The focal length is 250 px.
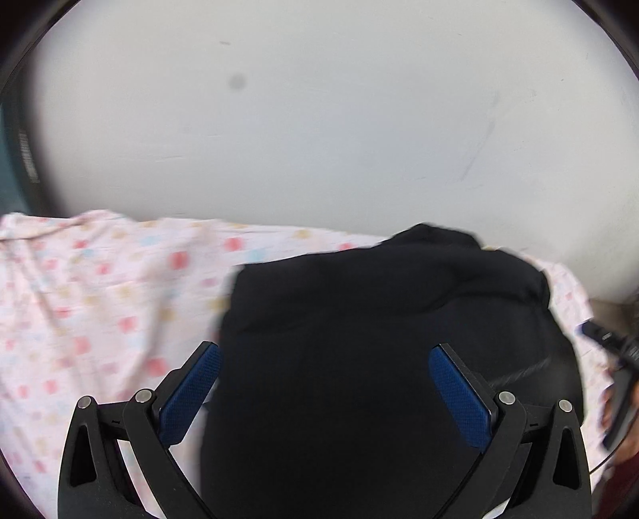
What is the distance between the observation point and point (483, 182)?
1.247 feet

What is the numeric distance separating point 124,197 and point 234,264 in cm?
32.3

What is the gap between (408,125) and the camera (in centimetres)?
30.5

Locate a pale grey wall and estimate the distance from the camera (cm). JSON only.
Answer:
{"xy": [319, 119], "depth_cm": 29.9}

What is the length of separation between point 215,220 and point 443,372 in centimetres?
33.0

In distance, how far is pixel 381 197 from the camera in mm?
415

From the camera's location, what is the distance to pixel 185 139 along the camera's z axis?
29.7cm

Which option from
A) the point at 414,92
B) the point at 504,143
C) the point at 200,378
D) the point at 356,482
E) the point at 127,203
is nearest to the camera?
the point at 200,378

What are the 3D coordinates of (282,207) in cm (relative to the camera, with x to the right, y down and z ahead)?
(-7.5, -11.5, 42.3)

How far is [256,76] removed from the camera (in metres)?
0.24

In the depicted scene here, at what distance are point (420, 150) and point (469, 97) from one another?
127 millimetres

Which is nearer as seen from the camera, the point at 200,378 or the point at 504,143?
the point at 200,378

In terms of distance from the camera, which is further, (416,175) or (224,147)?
(416,175)

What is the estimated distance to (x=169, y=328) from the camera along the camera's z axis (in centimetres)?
24.1

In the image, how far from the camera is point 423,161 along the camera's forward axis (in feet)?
1.16

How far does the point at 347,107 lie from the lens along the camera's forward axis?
285mm

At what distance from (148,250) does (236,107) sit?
0.23 meters

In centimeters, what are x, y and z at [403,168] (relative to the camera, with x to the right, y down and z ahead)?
(13.1, -17.0, 36.7)

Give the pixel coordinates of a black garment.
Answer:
[380,319]
